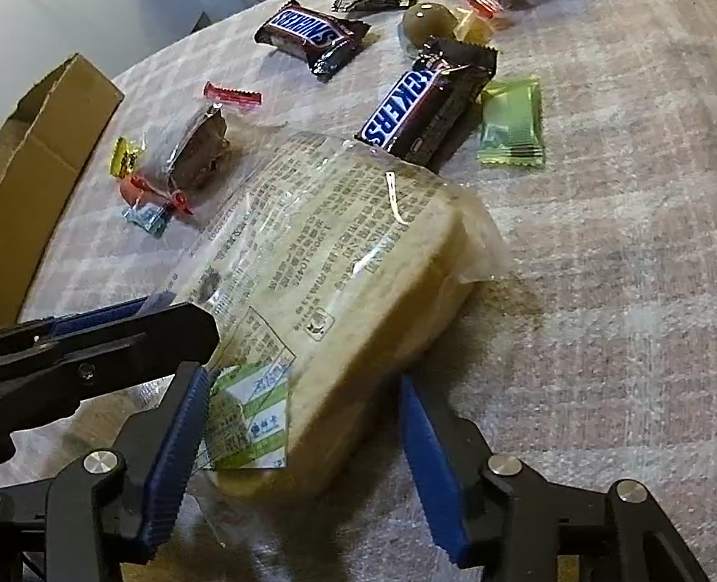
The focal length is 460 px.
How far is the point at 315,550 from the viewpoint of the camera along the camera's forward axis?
123mm

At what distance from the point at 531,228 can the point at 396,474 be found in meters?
0.086

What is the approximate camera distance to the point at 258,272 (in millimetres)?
132

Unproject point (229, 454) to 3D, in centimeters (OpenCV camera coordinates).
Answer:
(-3.2, 4.3, 10.9)

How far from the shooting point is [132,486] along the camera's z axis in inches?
2.70

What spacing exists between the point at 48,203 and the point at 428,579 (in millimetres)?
352

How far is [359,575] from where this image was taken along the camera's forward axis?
11.5 cm

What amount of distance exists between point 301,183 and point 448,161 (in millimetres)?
61

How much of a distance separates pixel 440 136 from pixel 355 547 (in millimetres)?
144

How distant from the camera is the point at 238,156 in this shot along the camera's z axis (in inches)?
8.90

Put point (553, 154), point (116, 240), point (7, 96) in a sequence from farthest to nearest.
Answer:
point (7, 96) > point (116, 240) > point (553, 154)

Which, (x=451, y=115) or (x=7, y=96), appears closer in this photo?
(x=451, y=115)

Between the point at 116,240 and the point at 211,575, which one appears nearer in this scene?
the point at 211,575

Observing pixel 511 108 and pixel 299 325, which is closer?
pixel 299 325

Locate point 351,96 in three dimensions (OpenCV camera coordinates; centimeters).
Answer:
(-0.2, -9.4, 20.7)

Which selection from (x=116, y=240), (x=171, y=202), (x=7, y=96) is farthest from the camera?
(x=7, y=96)

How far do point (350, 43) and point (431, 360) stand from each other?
0.174 meters

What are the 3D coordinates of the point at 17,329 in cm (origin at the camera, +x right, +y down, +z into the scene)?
(-13.0, 1.7, 13.9)

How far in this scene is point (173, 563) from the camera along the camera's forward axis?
0.451ft

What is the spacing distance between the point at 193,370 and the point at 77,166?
1.007 ft

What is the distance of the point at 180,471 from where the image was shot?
0.083 m

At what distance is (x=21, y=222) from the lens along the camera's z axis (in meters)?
0.268

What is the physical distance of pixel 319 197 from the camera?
13.3 centimetres
